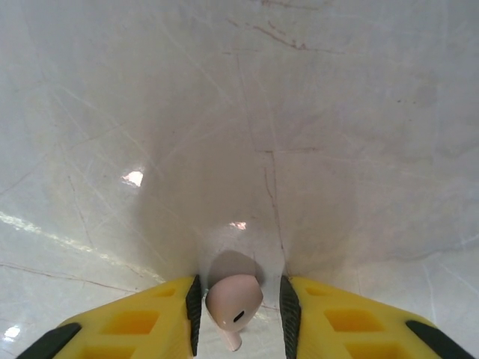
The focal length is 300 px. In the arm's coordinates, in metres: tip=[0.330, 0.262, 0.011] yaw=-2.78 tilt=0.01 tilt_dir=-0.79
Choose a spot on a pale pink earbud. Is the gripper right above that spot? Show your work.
Pale pink earbud: pixel (235, 298)
Spot straight below the gripper: (240, 291)
Offset right in the picture ≈ -0.001 m
Offset up in the picture ≈ 0.005 m (as if seen from straight overhead; perspective puts the point's pixel below the landing spot)
Picture right, in the arm's axes = (cos(yaw), sin(yaw)) = (cos(-2.78), sin(-2.78)) = (-0.935, -0.354)
Picture up, in the arm's axes = (-sin(yaw), cos(yaw)) = (0.354, -0.935)
Move = offset right * picture right + offset up * picture up = -0.001 * (-0.935, -0.354) + 0.005 * (0.354, -0.935) = (0.003, -0.004) m
Target = tip + move = (0.330, 0.262) + (0.003, -0.004) = (0.333, 0.258) m
Distance to move = sqrt(0.003^2 + (-0.004)^2) = 0.005 m
Lined up (within 0.02 m)? 0.005 < 0.02, so yes
